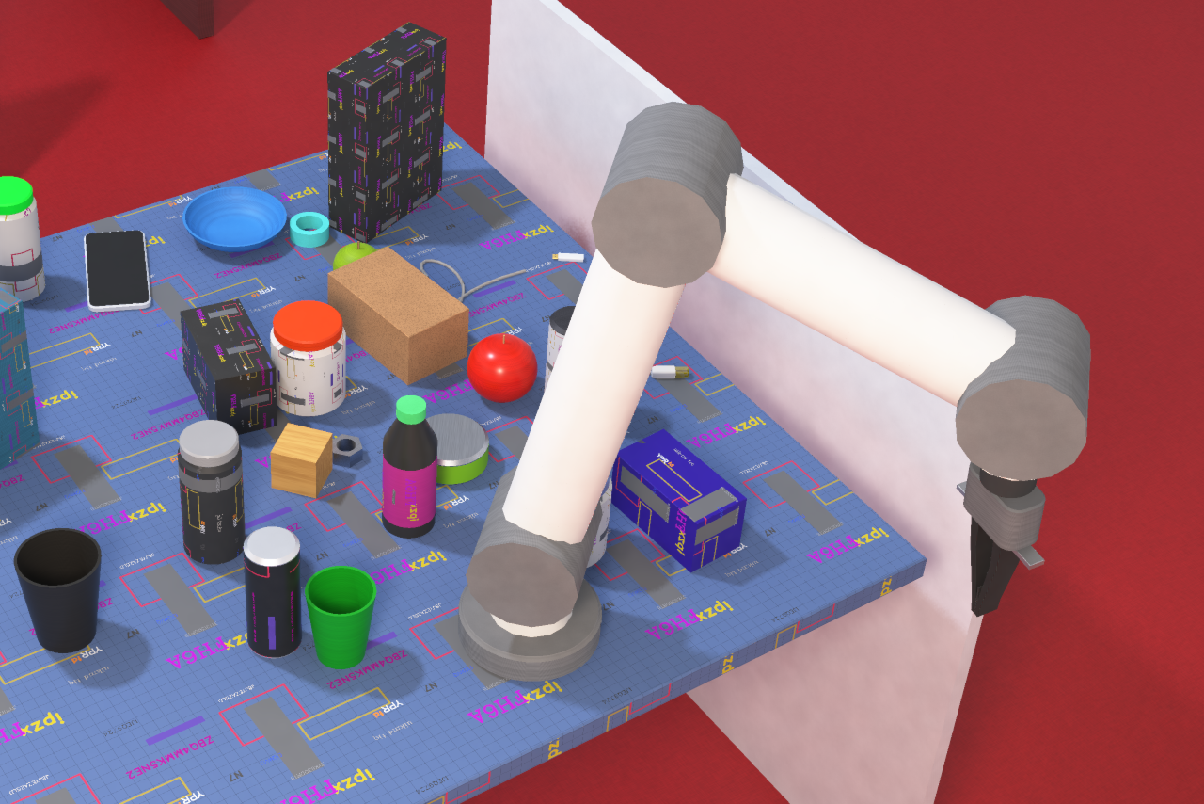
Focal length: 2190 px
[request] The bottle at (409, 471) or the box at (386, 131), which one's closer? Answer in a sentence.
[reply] Of the box at (386, 131) and the bottle at (409, 471), nearest the camera position is the bottle.
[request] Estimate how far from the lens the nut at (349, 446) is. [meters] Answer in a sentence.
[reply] The nut at (349, 446) is at a depth of 2.37 m.
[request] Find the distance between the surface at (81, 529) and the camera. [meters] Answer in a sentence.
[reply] The surface at (81, 529) is at a depth of 2.25 m.
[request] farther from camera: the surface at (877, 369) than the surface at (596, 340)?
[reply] yes
